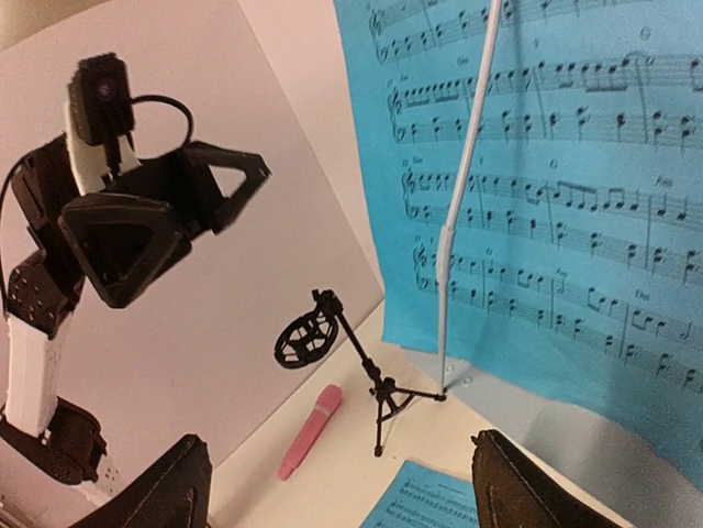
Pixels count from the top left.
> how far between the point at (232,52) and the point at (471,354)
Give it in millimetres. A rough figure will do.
802 mm
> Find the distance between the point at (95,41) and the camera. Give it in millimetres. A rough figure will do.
519 mm
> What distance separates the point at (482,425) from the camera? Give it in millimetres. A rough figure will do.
588 mm
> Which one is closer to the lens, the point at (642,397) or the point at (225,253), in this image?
The point at (642,397)
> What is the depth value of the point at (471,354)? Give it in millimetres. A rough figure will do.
168 mm
